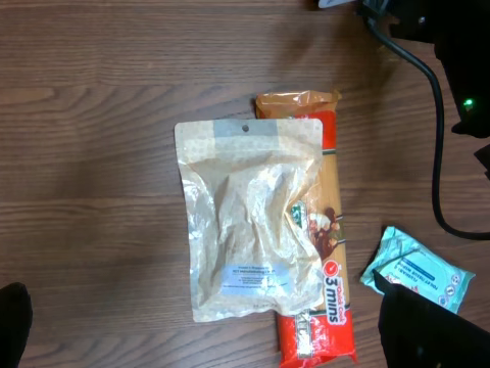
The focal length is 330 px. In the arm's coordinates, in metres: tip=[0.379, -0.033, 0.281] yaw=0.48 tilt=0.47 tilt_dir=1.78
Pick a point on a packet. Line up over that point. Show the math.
Packet: at (406, 264)
Spot straight below the gripper: (166, 212)
Gap right in the image: about 0.288 m
Gap up in the image: about -0.062 m
Image right, in the arm's axes = (cos(yaw), sin(yaw)) = (cos(0.48), sin(0.48)) = (0.887, 0.462)
Image up, in the arm's axes = (-sin(yaw), cos(yaw)) = (-0.462, 0.887)
Move = gap right * image right + gap up * image up = 0.288 * (0.887, 0.462) + (-0.062) * (-0.462, 0.887) = (0.284, 0.078) m
New position = tip + move = (0.379, -0.033) + (0.284, 0.078) = (0.663, 0.045) m
Distance to move = sqrt(0.284^2 + 0.078^2) = 0.295 m
Lined up before moving (within 0.02 m)? 0.295 >= 0.02, so no
